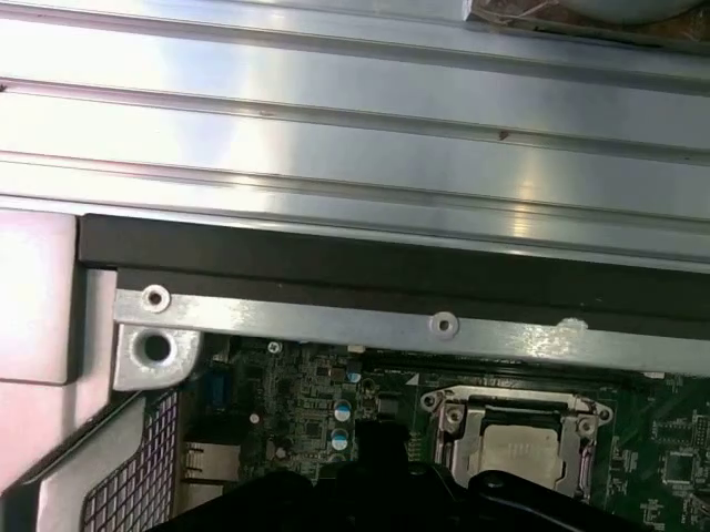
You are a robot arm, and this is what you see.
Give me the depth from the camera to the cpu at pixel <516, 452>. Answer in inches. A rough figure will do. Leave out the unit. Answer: 9
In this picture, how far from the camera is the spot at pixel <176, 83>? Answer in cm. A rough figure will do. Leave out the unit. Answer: 23
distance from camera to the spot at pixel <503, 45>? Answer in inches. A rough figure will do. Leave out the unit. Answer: 10
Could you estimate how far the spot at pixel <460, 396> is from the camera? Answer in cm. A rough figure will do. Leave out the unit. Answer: 23
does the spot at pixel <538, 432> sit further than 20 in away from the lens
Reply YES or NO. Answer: NO.
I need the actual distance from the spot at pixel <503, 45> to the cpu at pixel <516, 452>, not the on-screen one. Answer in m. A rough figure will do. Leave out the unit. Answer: 0.23
